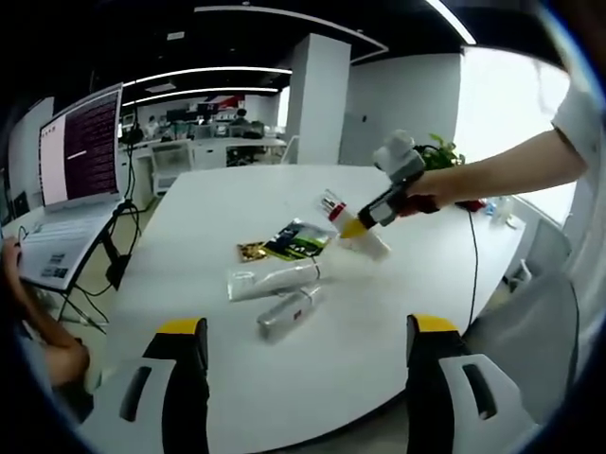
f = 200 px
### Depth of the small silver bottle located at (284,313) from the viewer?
256 mm

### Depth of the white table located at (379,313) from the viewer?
293 mm

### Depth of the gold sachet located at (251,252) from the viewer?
408 mm

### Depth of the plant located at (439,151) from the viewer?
871 mm

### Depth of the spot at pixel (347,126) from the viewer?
3553 mm

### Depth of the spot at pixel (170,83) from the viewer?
3633 mm

